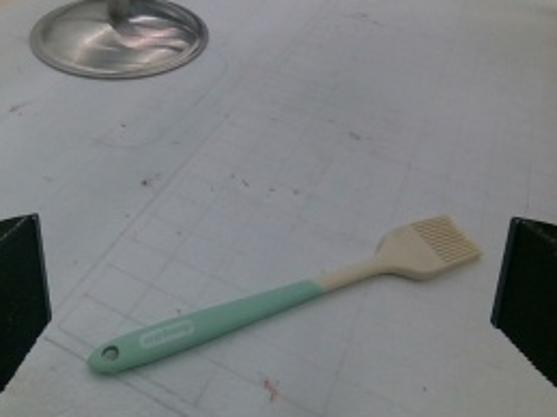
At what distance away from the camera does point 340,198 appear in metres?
0.282

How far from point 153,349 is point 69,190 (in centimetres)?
11.4

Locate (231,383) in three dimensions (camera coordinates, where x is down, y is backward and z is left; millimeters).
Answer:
(73, -194, 20)

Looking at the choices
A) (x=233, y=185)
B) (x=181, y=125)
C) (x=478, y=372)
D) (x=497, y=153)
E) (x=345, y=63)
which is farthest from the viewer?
(x=345, y=63)

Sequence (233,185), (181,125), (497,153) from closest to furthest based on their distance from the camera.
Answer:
(233,185), (181,125), (497,153)

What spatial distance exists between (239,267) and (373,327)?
0.069 metres

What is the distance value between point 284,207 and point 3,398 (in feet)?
0.548

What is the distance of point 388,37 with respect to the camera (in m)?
0.440

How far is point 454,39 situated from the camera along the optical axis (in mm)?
454

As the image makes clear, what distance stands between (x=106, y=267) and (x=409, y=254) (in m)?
0.156

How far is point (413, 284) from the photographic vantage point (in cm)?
24.5

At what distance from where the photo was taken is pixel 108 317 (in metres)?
0.206

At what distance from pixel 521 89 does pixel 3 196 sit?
395 millimetres

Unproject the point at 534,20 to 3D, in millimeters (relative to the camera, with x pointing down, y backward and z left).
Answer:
(-193, -509, -260)

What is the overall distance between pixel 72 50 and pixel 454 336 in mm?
330

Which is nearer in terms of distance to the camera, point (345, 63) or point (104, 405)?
point (104, 405)

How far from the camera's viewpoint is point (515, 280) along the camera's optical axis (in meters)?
0.087

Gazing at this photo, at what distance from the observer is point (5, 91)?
31.1 cm

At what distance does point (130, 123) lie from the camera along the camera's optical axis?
30.4cm

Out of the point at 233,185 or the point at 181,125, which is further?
the point at 181,125

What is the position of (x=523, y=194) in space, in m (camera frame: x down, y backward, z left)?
(-0.009, -0.309, -0.151)

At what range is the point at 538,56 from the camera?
451 millimetres
